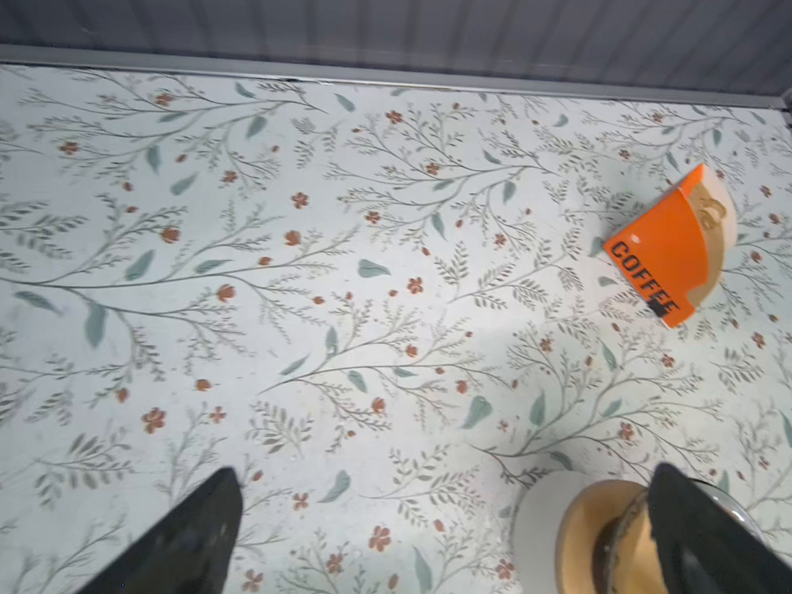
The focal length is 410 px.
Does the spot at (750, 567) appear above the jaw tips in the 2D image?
Nope.

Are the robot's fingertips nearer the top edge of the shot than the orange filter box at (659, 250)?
Nope.

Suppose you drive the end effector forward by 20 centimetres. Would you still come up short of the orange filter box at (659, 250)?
Yep

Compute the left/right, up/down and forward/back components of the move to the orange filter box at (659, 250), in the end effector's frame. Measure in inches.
Measured from the fingertips in the gripper's own frame, the orange filter box at (659, 250) lies 9 inches right, 4 inches down and 12 inches forward.

